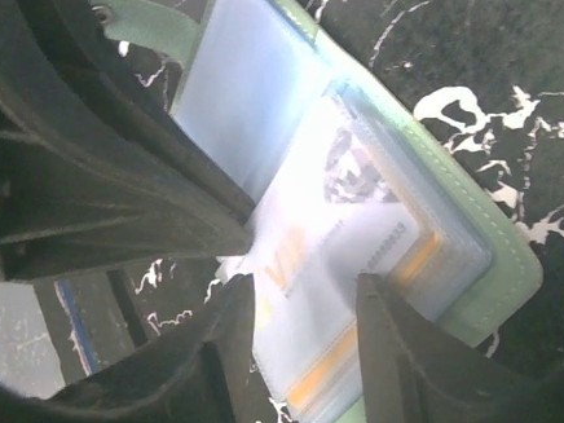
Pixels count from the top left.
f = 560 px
**How much distance lies between the spot at pixel column 290, row 133 and the spot at pixel column 1, row 161, point to point?
[1] 84 mm [2] 178 mm**
[1] 84 mm

**distance camera the spot at pixel column 73, row 144
[1] 138 mm [2] 63 mm [3] 29 mm [4] 13 mm**
[1] 138 mm

**Distance from camera: which is greater, the spot at pixel column 290, row 133 or the spot at pixel column 105, row 135?
[1] the spot at pixel column 105, row 135 [2] the spot at pixel column 290, row 133**
[2] the spot at pixel column 290, row 133

**distance camera the spot at pixel column 1, row 161
[1] 147 mm [2] 67 mm**
[1] 147 mm

**Calculate the distance from the spot at pixel column 190, row 331 to the spot at pixel column 105, row 135.
[1] 35 mm [2] 72 mm**
[2] 72 mm

**Roughly how far is the spot at pixel column 73, row 144 from the spot at pixel column 554, row 357 in the actual scene?
[1] 236 mm [2] 128 mm**
[2] 128 mm

**distance from camera to the spot at pixel column 190, row 331?
[1] 101 mm [2] 151 mm**
[1] 101 mm

**How far into the scene is the spot at pixel column 496, row 71, counting from the camera?
[1] 95 mm [2] 65 mm [3] 137 mm [4] 199 mm**
[3] 137 mm

